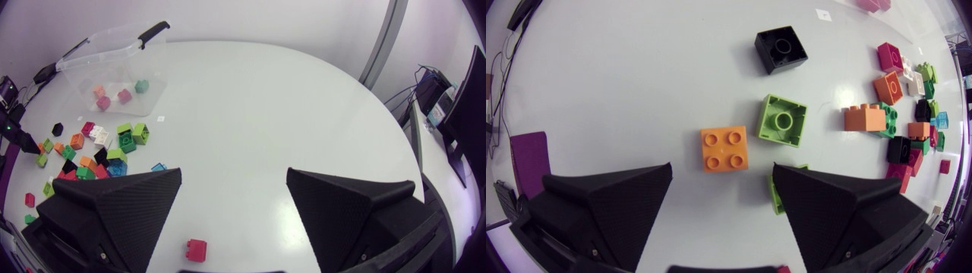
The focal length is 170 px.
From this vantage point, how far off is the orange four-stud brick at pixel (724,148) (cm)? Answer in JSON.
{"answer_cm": 11.7}

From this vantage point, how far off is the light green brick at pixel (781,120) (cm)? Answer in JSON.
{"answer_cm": 12.2}

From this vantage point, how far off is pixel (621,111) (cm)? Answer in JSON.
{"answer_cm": 14.1}

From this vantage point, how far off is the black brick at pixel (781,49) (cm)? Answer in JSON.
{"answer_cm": 12.4}

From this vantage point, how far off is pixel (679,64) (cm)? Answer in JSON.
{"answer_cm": 14.0}

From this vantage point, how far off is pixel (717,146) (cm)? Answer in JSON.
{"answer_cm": 11.7}

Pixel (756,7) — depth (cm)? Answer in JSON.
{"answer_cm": 14.0}

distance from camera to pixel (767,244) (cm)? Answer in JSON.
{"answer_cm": 13.3}

